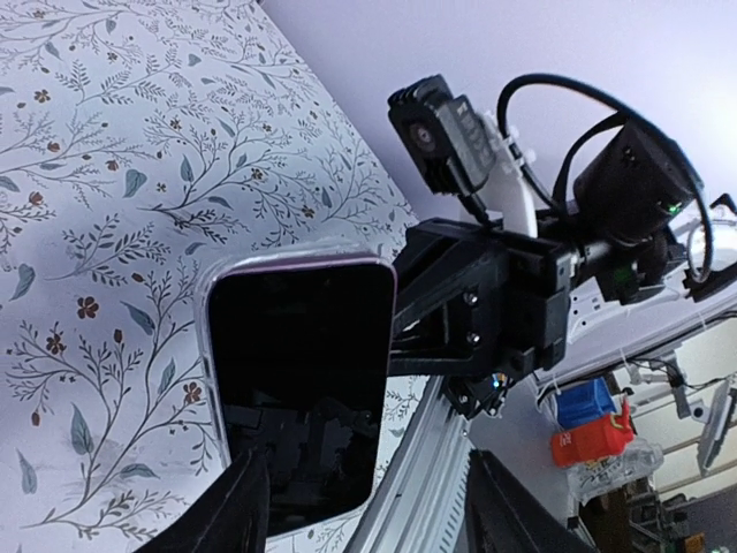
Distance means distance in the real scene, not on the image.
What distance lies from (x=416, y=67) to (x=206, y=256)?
1.642ft

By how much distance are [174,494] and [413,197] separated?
1.947 ft

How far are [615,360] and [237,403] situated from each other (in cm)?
78.5

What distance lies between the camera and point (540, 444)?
0.67 metres

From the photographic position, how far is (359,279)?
0.14 m

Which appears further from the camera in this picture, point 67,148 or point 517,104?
point 517,104

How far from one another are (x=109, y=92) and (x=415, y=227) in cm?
32.2

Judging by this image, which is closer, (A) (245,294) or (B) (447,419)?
(A) (245,294)

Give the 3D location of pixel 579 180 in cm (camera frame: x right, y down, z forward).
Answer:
(12.8, -5.5, 20.7)

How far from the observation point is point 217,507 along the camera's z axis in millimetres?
64

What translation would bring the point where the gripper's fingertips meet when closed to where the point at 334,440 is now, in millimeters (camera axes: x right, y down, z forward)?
(-13, 18, 59)

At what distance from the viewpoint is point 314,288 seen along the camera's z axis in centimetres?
13.1

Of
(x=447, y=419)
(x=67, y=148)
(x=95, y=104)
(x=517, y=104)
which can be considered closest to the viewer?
(x=67, y=148)

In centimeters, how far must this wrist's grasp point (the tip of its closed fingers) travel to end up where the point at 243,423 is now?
5.9

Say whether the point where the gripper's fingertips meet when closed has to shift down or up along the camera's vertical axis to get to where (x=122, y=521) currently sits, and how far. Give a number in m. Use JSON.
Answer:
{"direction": "down", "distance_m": 0.100}

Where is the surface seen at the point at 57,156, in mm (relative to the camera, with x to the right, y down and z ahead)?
(-245, -92, 237)

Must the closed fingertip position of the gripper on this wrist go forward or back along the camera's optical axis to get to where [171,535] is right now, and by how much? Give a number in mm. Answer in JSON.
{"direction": "back", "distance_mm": 40}

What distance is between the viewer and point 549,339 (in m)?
0.17

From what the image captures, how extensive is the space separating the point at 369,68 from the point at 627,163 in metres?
0.58

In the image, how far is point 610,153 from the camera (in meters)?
0.18

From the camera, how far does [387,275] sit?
0.476ft

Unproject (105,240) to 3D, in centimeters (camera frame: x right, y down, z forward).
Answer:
(-19.4, -2.4, 25.0)

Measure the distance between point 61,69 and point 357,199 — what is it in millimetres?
410

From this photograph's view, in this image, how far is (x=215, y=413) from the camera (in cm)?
12.8

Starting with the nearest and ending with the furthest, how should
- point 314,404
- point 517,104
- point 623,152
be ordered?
1. point 314,404
2. point 623,152
3. point 517,104

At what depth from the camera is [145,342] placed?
0.802 ft

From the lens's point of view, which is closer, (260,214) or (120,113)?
(120,113)
